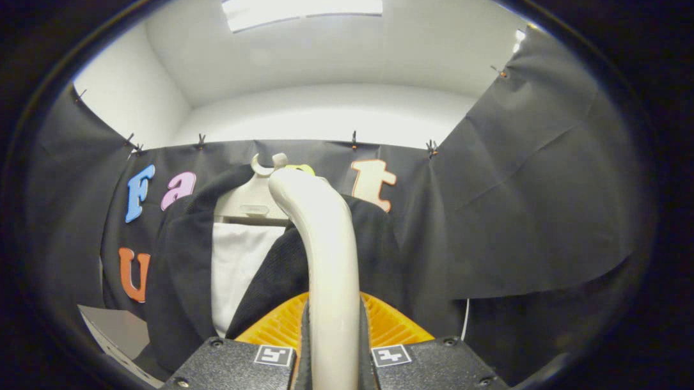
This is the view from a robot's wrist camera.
What's the z-distance of the black jacket at (185, 277) from the camera?
~17 centimeters.
Give me the direct distance from the black jacket at (185, 277) to point (221, 265).
~6 centimeters.
Estimate depth: point (512, 244).
~42 centimeters.
From the camera's point of view, is point (383, 285) or point (309, 101) farther away?
Point (309, 101).
What depth does the camera see point (252, 94) at?
~150 centimeters.
What is the direct line distance between point (383, 285) and point (252, 94)?
~194 centimeters.
How far back from the lens is point (258, 180)?
~32 centimeters.
